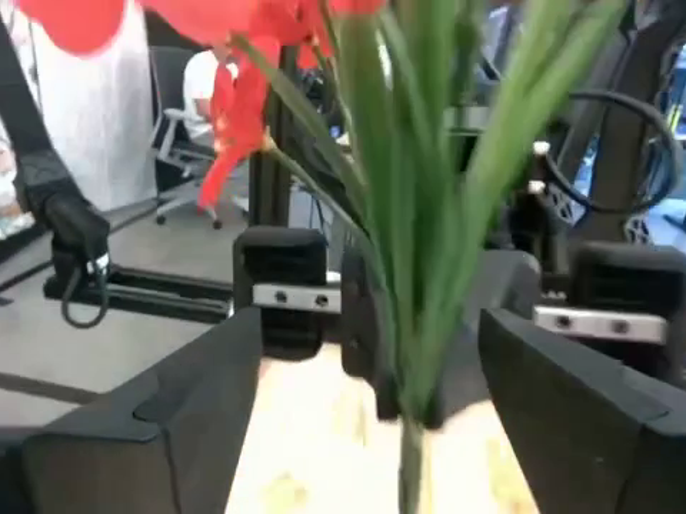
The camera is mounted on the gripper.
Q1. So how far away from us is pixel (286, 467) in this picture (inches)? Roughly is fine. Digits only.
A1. 14

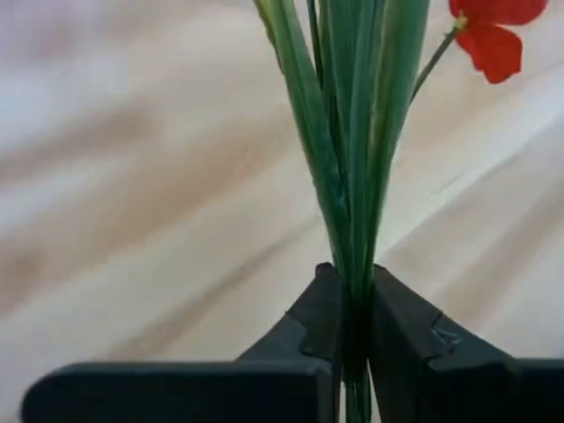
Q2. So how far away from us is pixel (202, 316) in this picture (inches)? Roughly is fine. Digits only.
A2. 8

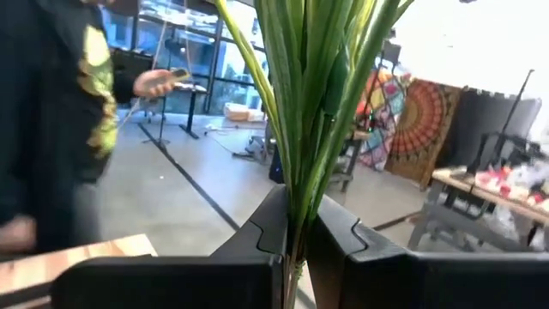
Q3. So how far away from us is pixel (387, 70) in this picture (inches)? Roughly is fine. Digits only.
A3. 180

